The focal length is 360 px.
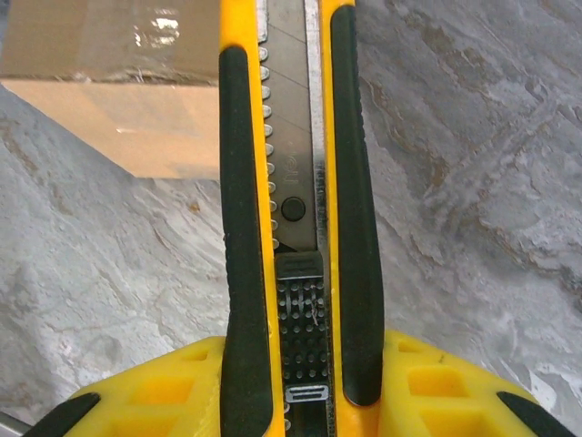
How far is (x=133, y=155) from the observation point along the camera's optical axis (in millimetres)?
268

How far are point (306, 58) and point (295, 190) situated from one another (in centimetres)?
3.1

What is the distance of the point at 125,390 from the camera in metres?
0.063

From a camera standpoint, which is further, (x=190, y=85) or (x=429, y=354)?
(x=190, y=85)

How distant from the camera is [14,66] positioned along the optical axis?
0.171m

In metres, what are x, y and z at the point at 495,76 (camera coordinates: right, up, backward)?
(0.215, 0.152, -0.373)

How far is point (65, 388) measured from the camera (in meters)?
0.296

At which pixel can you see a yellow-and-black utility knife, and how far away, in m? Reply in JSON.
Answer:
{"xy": [291, 183], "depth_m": 0.084}

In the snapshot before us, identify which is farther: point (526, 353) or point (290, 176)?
point (526, 353)

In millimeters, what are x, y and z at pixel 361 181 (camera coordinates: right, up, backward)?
(15, 8, -75)

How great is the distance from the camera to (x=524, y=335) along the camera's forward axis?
328 mm

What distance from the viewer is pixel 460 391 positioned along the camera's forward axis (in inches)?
2.59

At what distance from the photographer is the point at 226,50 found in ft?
0.254

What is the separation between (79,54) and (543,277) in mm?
408

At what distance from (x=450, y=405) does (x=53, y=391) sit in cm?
34.8

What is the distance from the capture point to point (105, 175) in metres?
0.329

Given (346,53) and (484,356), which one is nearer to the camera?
(346,53)

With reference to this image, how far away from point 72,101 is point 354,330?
19.3 cm
